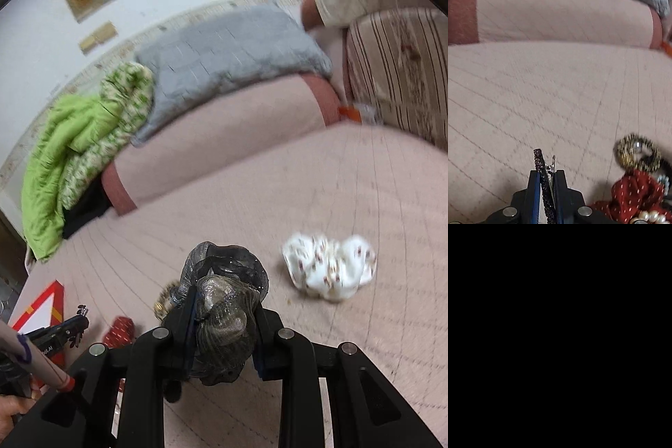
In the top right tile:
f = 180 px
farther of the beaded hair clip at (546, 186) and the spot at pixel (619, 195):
The spot at pixel (619, 195)
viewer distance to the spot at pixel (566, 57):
398 millimetres
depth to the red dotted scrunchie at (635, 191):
131 millimetres
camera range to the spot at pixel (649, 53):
597 millimetres
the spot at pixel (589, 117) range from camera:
252 millimetres
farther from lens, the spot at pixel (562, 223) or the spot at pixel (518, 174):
The spot at pixel (518, 174)
